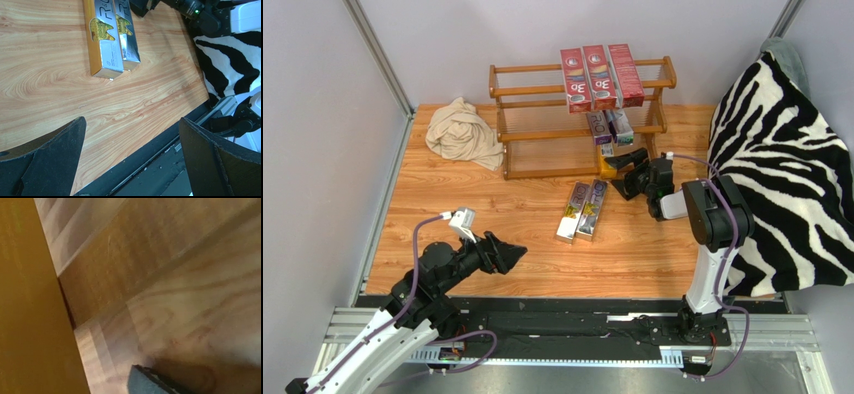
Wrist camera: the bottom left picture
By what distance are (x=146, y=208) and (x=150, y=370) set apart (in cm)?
6.0

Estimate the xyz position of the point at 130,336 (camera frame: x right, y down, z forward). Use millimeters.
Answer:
(0, 16, 159)

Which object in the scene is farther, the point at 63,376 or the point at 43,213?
the point at 43,213

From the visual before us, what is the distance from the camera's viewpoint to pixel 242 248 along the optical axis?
0.114 meters

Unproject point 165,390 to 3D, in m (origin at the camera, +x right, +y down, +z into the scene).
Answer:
(0.010, 0.027, 0.123)

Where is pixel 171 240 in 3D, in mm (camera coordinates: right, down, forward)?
(9, -13, 102)

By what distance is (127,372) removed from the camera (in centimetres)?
16.6

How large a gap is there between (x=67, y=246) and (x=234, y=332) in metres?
0.091

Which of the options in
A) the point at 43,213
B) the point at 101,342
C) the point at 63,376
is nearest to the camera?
the point at 63,376

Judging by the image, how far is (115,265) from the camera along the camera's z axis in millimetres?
120

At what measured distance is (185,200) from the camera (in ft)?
0.313

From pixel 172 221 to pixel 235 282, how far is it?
0.093 ft

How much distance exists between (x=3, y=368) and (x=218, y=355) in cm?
6.6

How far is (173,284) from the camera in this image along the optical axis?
0.136 metres

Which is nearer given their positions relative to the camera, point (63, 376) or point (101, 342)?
point (63, 376)

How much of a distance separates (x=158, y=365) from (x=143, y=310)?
0.020 metres

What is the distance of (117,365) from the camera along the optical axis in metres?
0.171

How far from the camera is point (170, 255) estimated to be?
0.103m

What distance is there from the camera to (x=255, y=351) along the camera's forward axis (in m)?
0.117

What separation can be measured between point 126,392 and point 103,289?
0.060 m

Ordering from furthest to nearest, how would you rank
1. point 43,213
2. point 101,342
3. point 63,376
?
point 43,213, point 101,342, point 63,376

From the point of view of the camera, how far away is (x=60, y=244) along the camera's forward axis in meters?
0.190
